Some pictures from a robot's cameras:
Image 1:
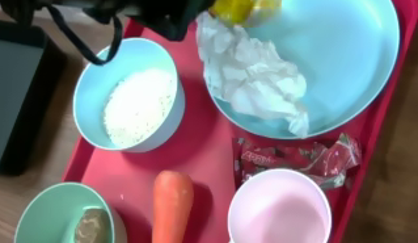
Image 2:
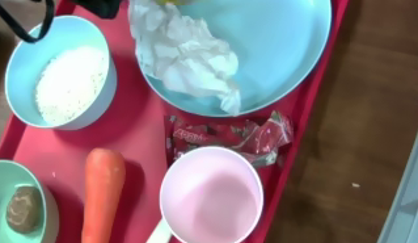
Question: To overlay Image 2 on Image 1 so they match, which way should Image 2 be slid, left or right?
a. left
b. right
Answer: b.

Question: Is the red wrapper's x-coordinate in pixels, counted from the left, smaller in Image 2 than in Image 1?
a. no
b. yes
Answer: b.

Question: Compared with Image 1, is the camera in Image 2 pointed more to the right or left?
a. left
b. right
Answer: b.

